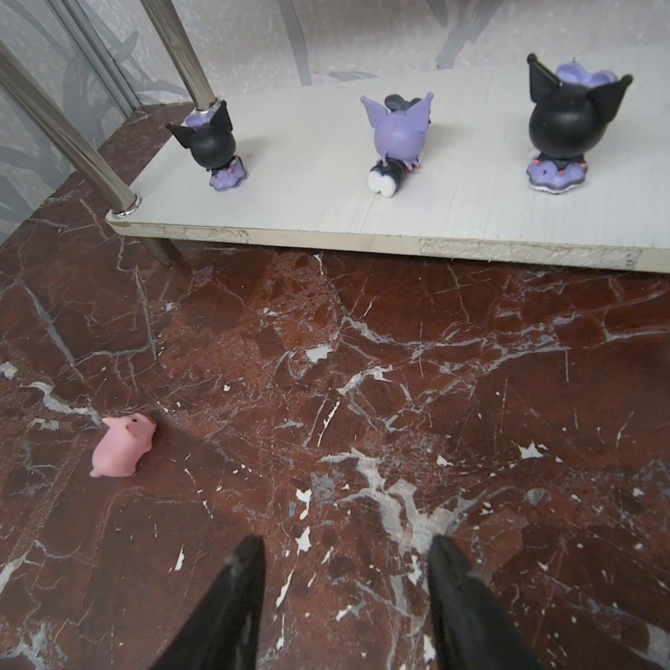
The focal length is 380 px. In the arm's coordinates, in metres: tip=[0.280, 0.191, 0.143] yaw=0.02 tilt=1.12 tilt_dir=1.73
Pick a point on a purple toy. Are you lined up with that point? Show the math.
Purple toy: at (397, 119)
Going straight down, the gripper lands at: (412, 598)
Error right in the image: about 0.029 m, ignoring height (the point only appears left of the landing spot because of the viewpoint)
Error up in the image: about 0.241 m
Image right, in the arm's axes = (cos(yaw), sin(yaw)) = (cos(0.02), sin(0.02)) = (1.000, 0.020)
Image up, in the arm's axes = (-sin(yaw), cos(yaw)) = (-0.020, 1.000)
Move = error right * image right + error up * image up = 0.029 * (1.000, 0.020) + 0.241 * (-0.020, 1.000) = (0.024, 0.242) m
Goal = tip + move = (0.280, 0.191) + (0.024, 0.242) = (0.304, 0.433) m
Distance to move = sqrt(0.024^2 + 0.242^2) = 0.243 m
Lined up (within 0.02 m)? 0.243 >= 0.02, so no
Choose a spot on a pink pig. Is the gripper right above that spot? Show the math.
Pink pig: at (122, 448)
Going straight down, the gripper lands at: (412, 598)
Error right in the image: about -0.193 m
Error up in the image: about 0.084 m
Image right, in the arm's axes = (cos(yaw), sin(yaw)) = (cos(0.02), sin(0.02)) = (1.000, 0.020)
Image up, in the arm's axes = (-sin(yaw), cos(yaw)) = (-0.020, 1.000)
Move = error right * image right + error up * image up = -0.193 * (1.000, 0.020) + 0.084 * (-0.020, 1.000) = (-0.195, 0.080) m
Goal = tip + move = (0.280, 0.191) + (-0.195, 0.080) = (0.085, 0.271) m
Distance to move = sqrt((-0.195)^2 + 0.080^2) = 0.211 m
Lined up (within 0.02 m)? 0.211 >= 0.02, so no
